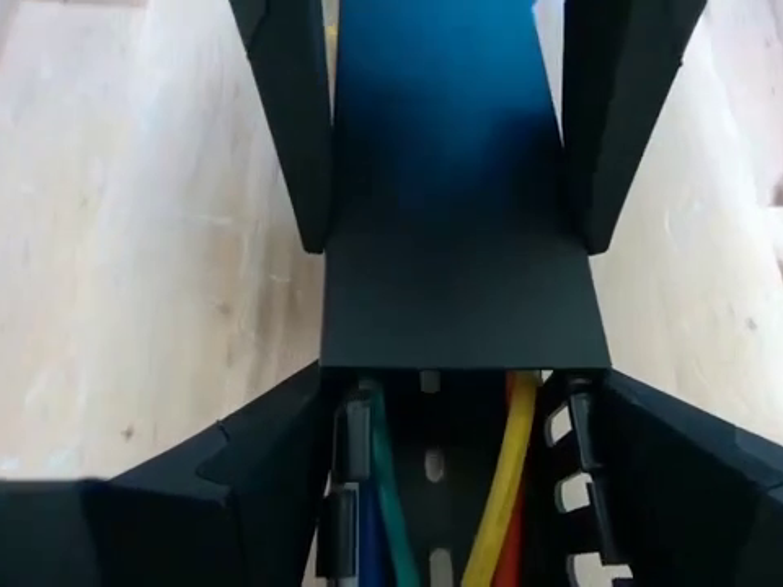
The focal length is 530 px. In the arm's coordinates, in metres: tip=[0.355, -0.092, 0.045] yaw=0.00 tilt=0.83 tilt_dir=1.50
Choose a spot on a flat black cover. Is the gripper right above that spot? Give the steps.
Flat black cover: at (457, 294)
Where the gripper would land: (451, 391)
Error right in the picture ~ -0.001 m
Error up in the picture ~ 0.012 m
Picture right, in the arm's axes = (cos(yaw), sin(yaw)) = (cos(0.00), sin(0.00)) = (1.000, 0.000)
Picture up, in the arm's axes = (-sin(yaw), cos(yaw)) = (0.000, 1.000)
Move = error right * picture right + error up * picture up = -0.001 * (1.000, 0.000) + 0.012 * (0.000, 1.000) = (-0.001, 0.012) m
New position = tip + move = (0.355, -0.092) + (-0.001, 0.012) = (0.354, -0.080) m
Length of the move = sqrt((-0.001)**2 + 0.012**2) = 0.012 m
Lined up (within 0.02 m)? 0.012 < 0.02, so yes
